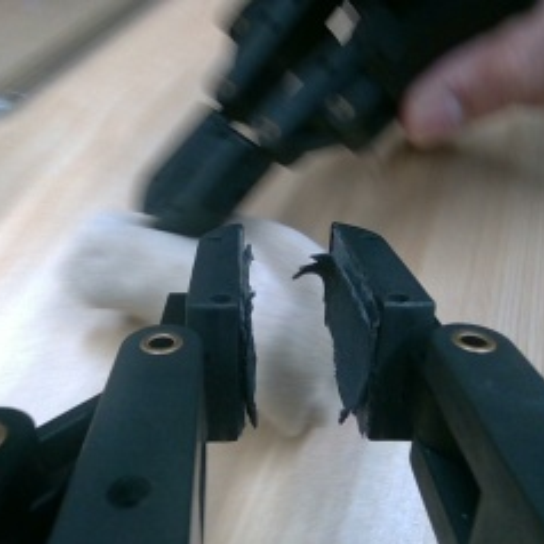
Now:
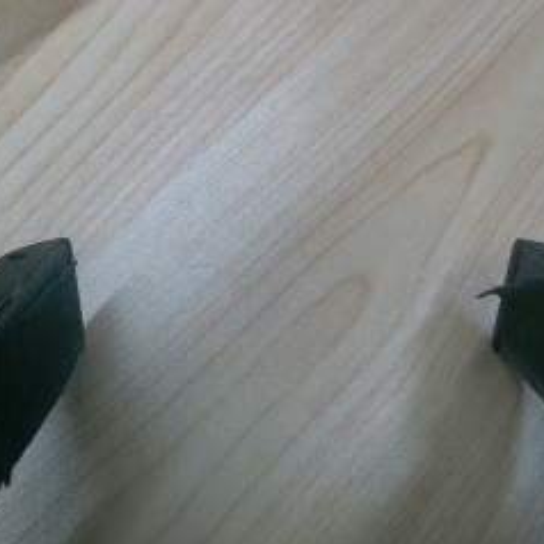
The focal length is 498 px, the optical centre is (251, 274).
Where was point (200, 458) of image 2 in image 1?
out of view
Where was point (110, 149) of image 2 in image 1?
out of view
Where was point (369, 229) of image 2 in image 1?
out of view
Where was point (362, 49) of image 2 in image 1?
out of view
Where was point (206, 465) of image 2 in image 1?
out of view
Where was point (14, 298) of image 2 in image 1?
on the gripper
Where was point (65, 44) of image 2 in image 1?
out of view
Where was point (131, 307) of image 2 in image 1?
out of view
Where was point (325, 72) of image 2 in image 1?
out of view
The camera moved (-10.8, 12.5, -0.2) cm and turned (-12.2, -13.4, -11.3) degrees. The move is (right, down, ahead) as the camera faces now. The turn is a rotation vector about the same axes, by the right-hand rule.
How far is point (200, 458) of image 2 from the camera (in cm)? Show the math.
Match in image 1: out of view, so can't triangulate
Depth by eye ≈ 9.1 cm
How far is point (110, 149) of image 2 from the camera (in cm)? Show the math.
Match in image 1: out of view, so can't triangulate
Depth by eye ≈ 11.9 cm
